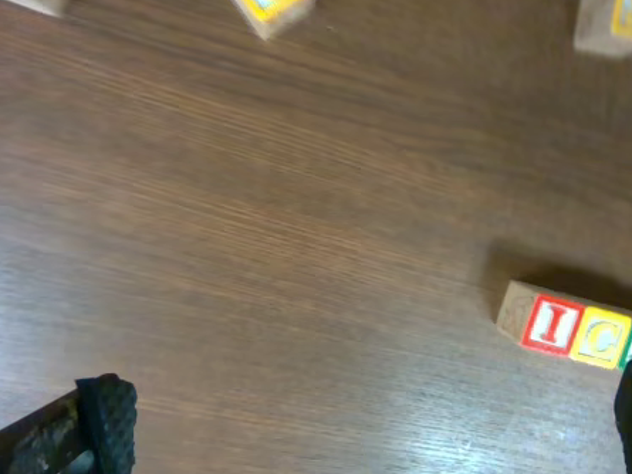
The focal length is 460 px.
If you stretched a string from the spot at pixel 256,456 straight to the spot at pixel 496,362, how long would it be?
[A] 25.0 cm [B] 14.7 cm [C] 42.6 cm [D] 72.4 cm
B
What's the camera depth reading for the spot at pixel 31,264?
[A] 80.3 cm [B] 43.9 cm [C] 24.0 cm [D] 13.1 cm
C
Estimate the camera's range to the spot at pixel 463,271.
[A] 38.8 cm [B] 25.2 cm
B
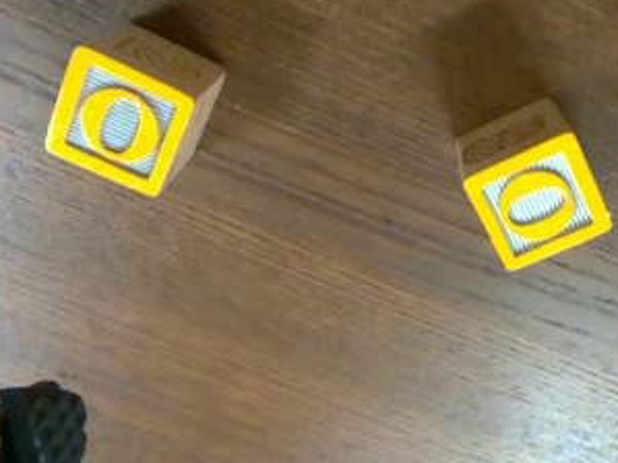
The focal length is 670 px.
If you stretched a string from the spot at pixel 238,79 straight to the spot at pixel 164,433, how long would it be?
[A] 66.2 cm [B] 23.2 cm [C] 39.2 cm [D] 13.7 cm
D
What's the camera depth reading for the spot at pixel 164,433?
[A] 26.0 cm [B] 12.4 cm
A
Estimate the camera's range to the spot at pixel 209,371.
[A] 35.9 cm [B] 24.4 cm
B
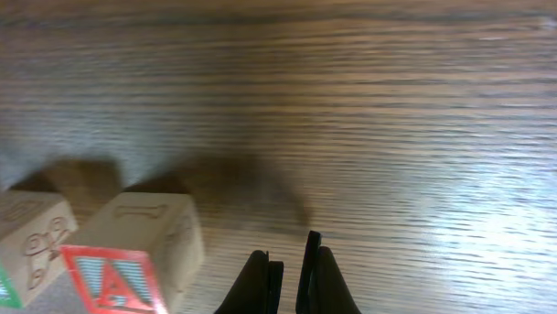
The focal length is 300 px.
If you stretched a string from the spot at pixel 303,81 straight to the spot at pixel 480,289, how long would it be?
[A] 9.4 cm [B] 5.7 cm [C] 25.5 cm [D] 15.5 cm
A
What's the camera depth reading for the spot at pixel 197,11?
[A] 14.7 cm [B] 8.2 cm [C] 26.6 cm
B
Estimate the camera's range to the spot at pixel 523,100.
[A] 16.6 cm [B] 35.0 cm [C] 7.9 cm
C
